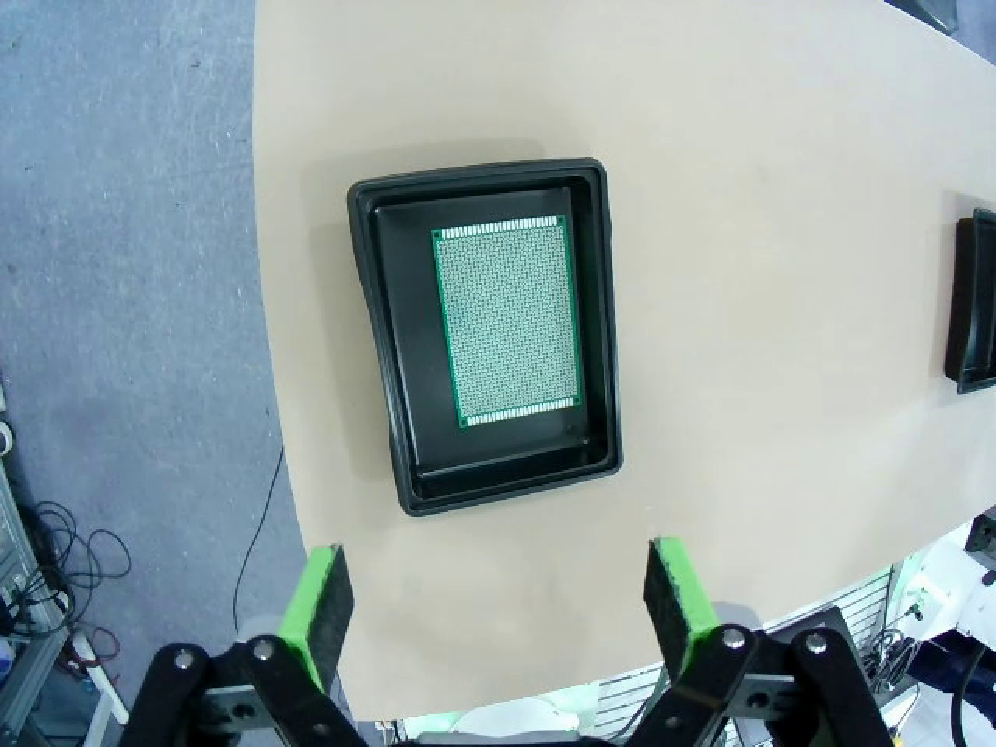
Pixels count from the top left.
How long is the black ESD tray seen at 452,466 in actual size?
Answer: Maybe 191 millimeters.
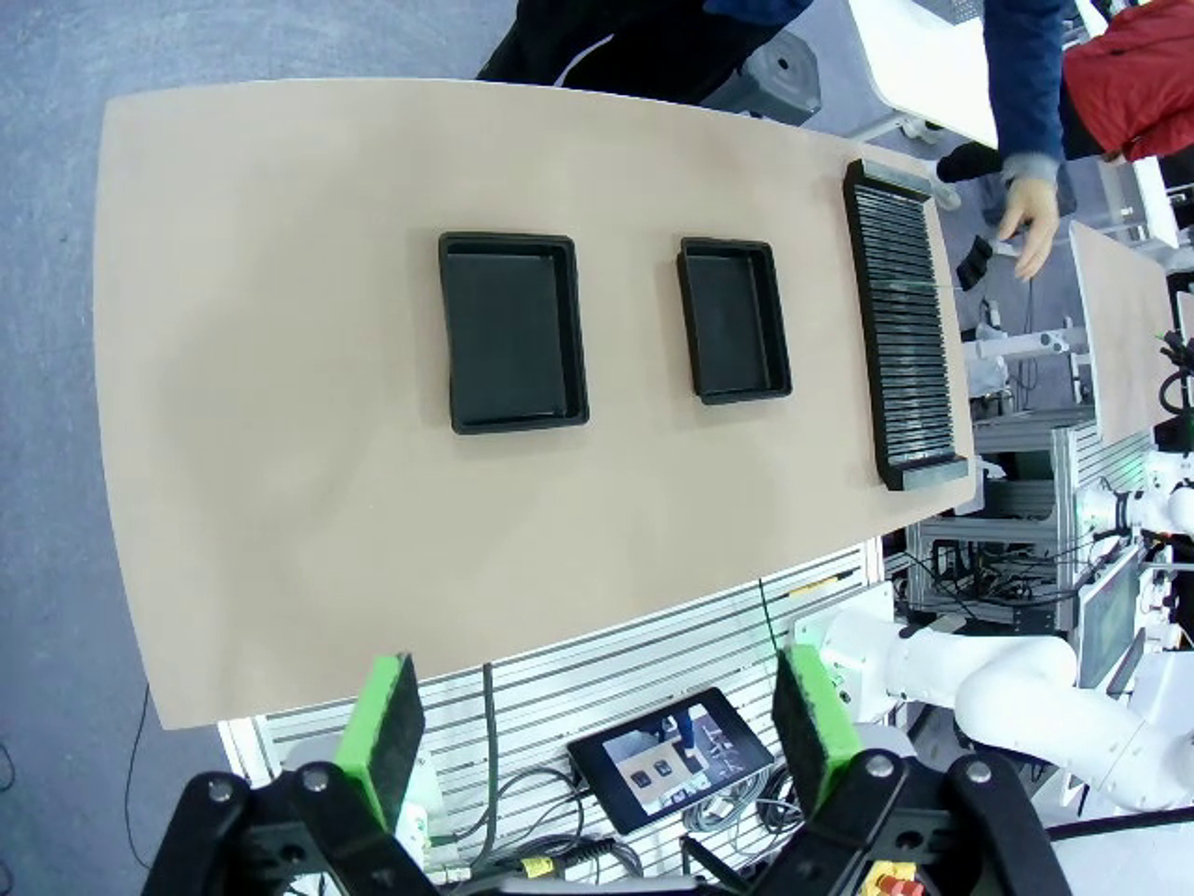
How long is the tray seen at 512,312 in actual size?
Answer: Maybe 192 millimeters.
